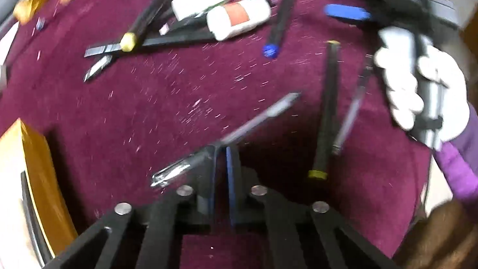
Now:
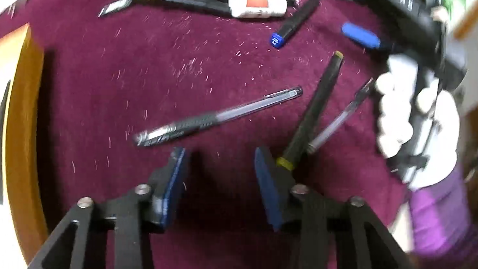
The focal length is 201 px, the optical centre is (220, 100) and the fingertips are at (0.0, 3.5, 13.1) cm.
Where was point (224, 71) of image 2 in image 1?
[231, 102]
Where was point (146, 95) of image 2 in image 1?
[164, 151]
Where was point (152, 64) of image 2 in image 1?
[159, 118]
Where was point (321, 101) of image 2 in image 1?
[332, 98]
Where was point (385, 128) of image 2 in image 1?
[397, 102]
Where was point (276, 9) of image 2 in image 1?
[259, 18]
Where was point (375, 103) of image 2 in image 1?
[380, 78]
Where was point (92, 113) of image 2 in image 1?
[114, 184]
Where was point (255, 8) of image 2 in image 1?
[239, 25]
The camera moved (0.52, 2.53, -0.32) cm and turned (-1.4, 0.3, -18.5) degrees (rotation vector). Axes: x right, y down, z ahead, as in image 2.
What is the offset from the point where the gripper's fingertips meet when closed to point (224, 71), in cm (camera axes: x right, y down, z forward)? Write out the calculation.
Match in image 1: (231, 102)
Lens distortion: small
Without the rotation = (231, 102) rotated by (1.4, -0.3, 18.5) degrees = (230, 100)
Parallax in y = 100 - 71 = 29 px
Pixels from centre = 100 - 100 = 0 px
Depth = (focal length * move down - pixels from centre * move ahead) / parallax = (201 * 2.53 - 0 * (-0.32)) / 29 = (508.53 - 0) / 29 = 508.53 / 29 = 17.5 cm
Right of the camera = (x - centre x) * depth / focal length = (224 - 220) * 17.5 / 201 = 0.3 cm
Down from the camera = (y - centre y) * depth / focal length = (71 - 100) * 17.5 / 201 = -2.5 cm
Offset = (right, down, depth) - fingertips = (0.3, -2.5, 17.5) - (0.0, 3.5, 13.1) = (0.3, -6.0, 4.4) cm
Between the fingers? no
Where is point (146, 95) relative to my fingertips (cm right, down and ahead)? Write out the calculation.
Match in image 1: (164, 151)
Lens distortion: small
Without the rotation = (164, 151) rotated by (1.4, -0.3, 18.5) degrees = (151, 126)
Parallax in y = 126 - 95 = 31 px
Pixels from centre = 126 - 100 = 26 px
Depth = (focal length * move down - pixels from centre * move ahead) / parallax = (201 * 2.53 - 26 * (-0.32)) / 31 = (508.53 - (-8.32)) / 31 = 516.85 / 31 = 16.7 cm
Right of the camera ~ -6.5 cm
Down from the camera ~ -0.5 cm
Offset = (right, down, depth) - fingertips = (-6.5, -0.5, 16.7) - (0.0, 3.5, 13.1) = (-6.5, -4.0, 3.6) cm
Between the fingers? no
